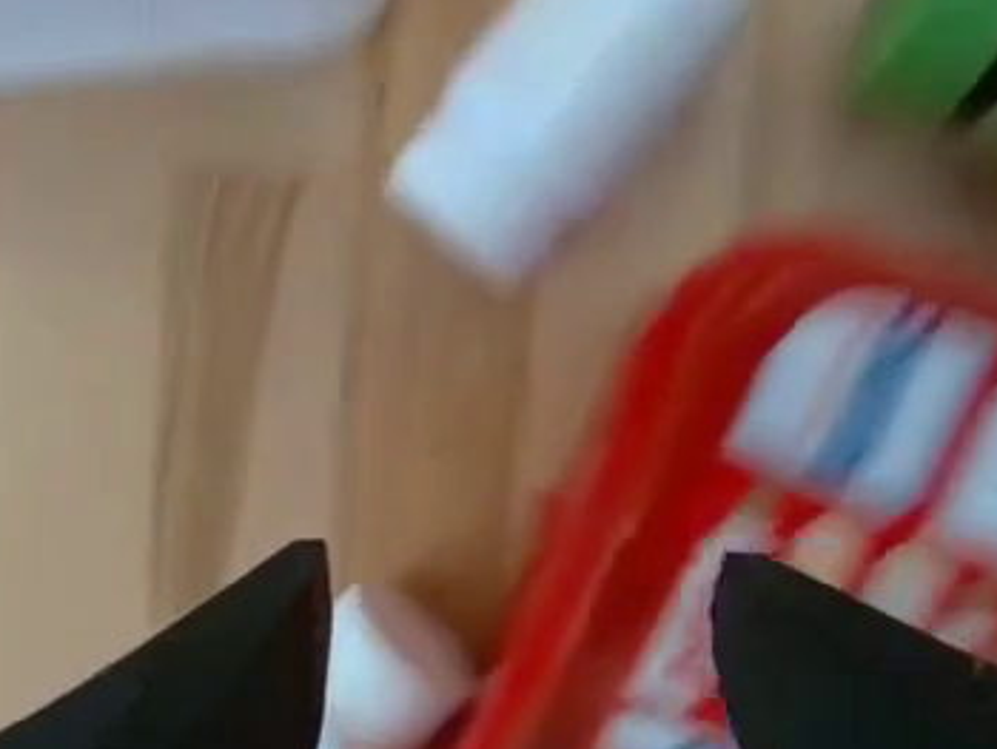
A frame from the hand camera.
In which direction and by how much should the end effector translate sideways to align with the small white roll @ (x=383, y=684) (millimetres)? 23 millimetres left.
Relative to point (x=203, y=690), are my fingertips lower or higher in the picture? Higher.
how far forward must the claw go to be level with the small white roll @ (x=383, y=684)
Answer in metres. 0.075 metres.
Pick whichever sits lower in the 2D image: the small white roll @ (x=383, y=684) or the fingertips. The small white roll @ (x=383, y=684).
